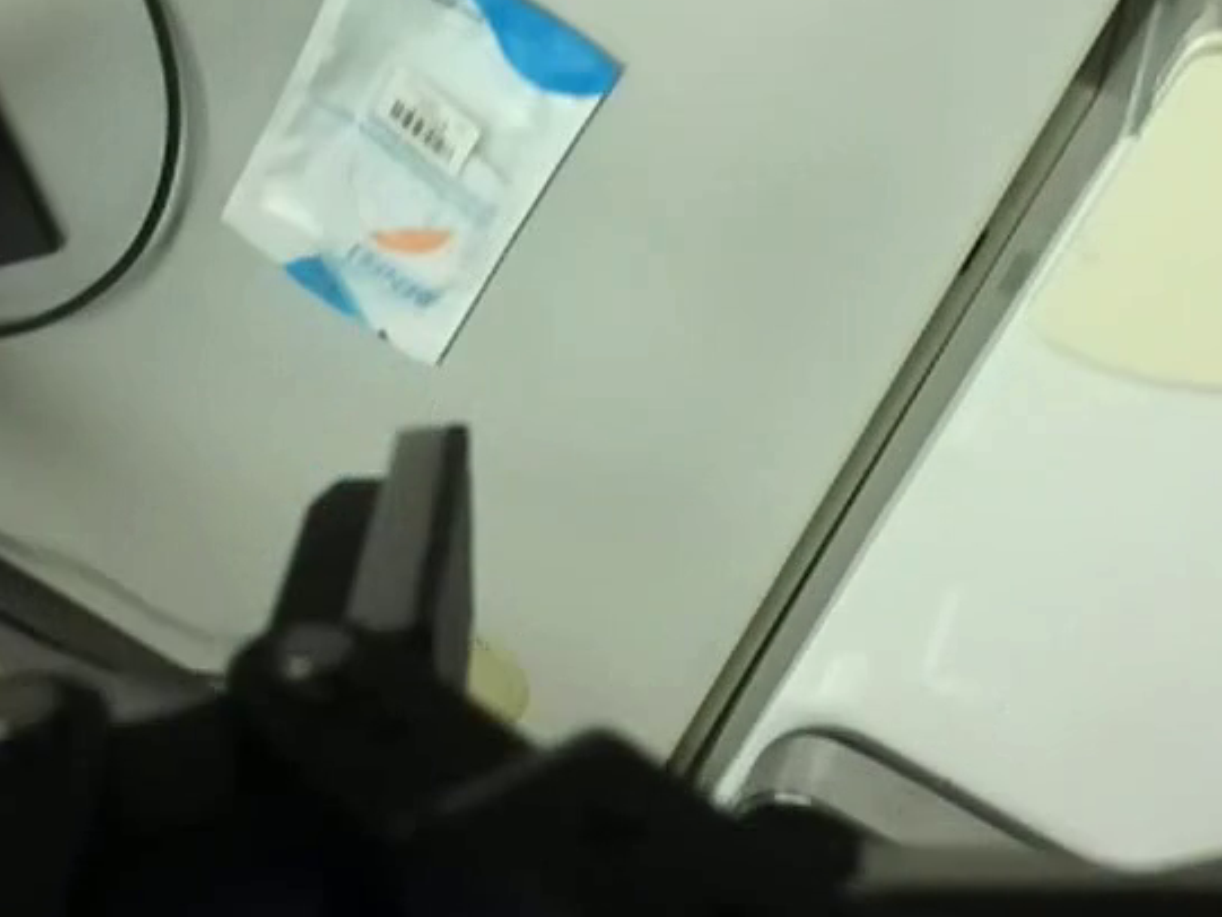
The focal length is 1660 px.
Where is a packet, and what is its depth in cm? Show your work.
Pixel: (425, 138)
Endpoints: (295, 65), (532, 214)
Size in pixels = √((532 - 295)² + (214 - 65)²) = 280 px
Physical size ≈ 14.7 cm
Depth = focal length · physical size / size in pixels = 1660 · 14.7 / 280 = 87.2 cm
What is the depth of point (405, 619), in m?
0.123
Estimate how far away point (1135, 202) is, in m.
0.530
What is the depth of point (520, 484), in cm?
89.0
